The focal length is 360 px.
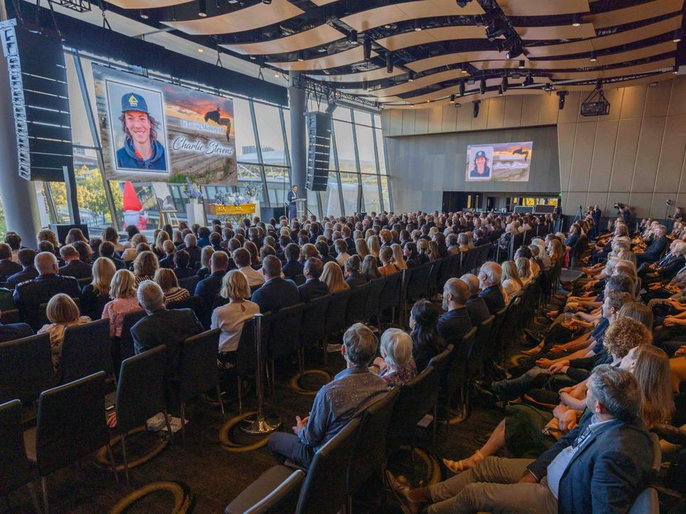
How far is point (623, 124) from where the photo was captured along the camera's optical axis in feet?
45.1

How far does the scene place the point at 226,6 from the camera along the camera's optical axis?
7.52 meters

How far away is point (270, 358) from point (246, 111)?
11.6m

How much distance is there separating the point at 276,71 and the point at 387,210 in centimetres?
1060

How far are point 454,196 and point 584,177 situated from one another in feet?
21.3

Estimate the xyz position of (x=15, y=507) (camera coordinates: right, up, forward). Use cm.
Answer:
(-187, -146, 233)

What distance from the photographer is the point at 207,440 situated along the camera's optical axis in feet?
9.69

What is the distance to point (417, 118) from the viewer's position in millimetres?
19174

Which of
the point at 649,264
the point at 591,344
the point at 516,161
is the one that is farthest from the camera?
the point at 516,161

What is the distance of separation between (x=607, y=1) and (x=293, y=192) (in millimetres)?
9893

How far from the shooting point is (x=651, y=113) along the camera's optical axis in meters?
13.2

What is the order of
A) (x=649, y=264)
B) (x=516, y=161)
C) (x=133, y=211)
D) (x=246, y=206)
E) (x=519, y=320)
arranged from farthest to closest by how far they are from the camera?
(x=516, y=161), (x=246, y=206), (x=133, y=211), (x=649, y=264), (x=519, y=320)

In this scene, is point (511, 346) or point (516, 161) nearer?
point (511, 346)

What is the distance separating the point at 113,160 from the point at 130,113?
50.2 inches

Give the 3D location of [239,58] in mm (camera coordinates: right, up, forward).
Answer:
(-2970, 5898, 11174)

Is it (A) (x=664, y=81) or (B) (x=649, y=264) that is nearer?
(B) (x=649, y=264)

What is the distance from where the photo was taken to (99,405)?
230 centimetres

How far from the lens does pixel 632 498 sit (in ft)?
4.19

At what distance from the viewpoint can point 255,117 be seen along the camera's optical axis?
13.4m

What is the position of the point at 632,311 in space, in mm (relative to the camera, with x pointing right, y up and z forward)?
(2204, -414, 2531)

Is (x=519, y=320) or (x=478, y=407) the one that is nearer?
(x=478, y=407)

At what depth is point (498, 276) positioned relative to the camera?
12.1ft

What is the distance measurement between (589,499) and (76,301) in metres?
4.49
